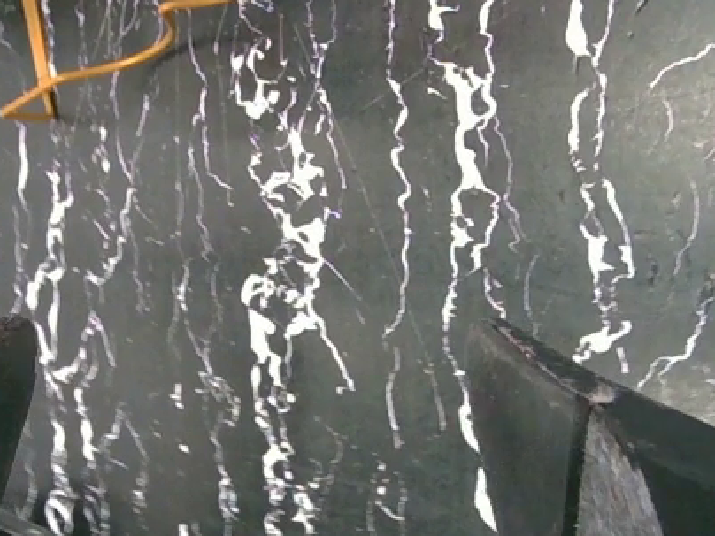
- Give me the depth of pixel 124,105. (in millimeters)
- Approximately 496 millimetres.
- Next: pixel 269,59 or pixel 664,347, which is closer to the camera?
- Pixel 664,347.
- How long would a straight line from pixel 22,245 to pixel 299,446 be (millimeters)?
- Approximately 280 millimetres.
